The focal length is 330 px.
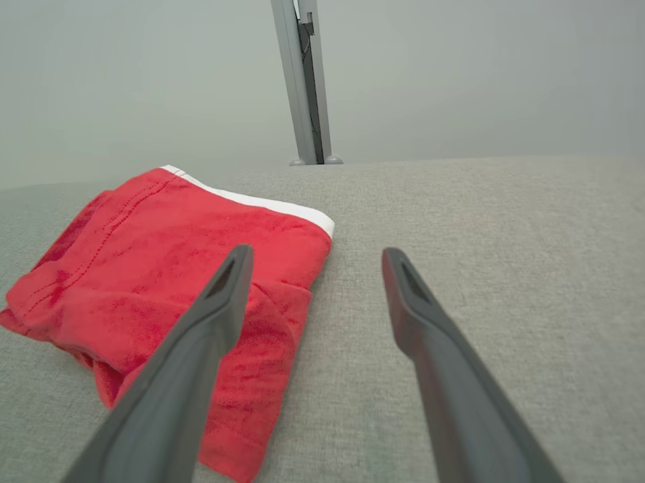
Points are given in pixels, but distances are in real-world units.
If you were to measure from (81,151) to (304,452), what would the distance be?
2.910 feet

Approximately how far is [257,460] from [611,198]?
0.325 meters

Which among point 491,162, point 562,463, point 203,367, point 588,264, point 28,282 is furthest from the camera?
point 491,162

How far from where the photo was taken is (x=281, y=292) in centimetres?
16.9

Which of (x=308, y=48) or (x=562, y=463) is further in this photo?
(x=308, y=48)

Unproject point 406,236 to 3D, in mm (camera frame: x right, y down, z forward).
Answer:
(64, -4, 252)

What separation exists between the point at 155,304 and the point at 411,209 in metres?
0.212

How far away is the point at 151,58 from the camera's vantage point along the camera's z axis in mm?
614

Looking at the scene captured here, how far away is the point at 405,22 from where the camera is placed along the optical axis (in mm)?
535

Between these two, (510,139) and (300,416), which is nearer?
(300,416)

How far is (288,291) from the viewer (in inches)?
6.81

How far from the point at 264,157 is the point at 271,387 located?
627mm

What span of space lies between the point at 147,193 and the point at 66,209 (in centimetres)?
24.4

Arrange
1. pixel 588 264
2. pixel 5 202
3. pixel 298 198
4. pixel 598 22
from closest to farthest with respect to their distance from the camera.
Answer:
pixel 588 264
pixel 298 198
pixel 5 202
pixel 598 22

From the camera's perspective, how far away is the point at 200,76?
62.5 centimetres

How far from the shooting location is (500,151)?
0.639 meters

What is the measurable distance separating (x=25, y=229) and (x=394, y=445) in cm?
42.9

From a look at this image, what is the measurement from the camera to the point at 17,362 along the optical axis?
0.652 feet

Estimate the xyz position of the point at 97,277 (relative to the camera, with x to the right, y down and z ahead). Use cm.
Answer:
(-12.3, 2.0, 17.6)

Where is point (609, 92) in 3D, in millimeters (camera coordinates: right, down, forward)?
(493, -256, 545)

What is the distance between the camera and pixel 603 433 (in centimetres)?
13.5

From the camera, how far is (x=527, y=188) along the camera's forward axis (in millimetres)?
294
